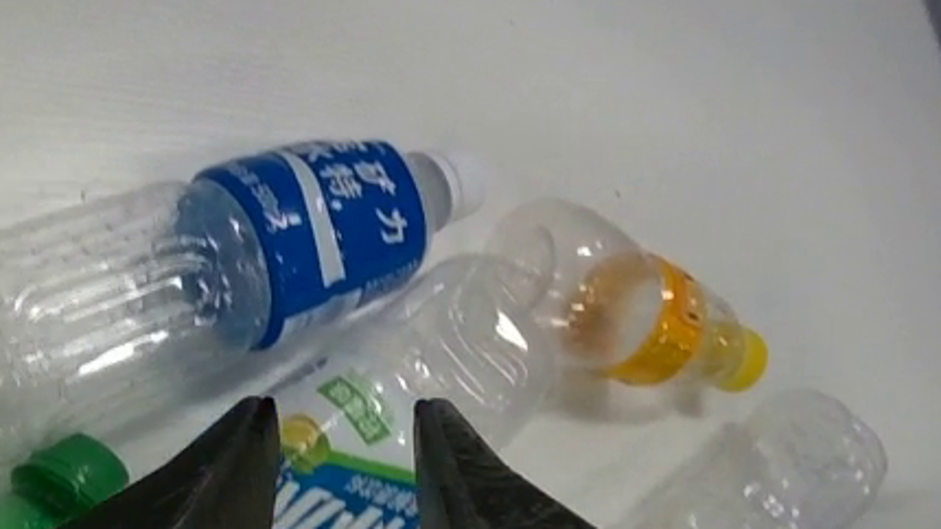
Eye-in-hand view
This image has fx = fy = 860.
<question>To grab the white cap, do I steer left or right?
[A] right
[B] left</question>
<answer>[A]</answer>
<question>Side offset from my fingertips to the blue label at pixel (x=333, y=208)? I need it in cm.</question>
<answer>Left by 0.7 centimetres</answer>
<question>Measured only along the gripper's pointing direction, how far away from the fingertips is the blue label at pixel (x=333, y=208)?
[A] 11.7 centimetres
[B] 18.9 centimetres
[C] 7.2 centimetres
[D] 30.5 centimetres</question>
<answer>[A]</answer>
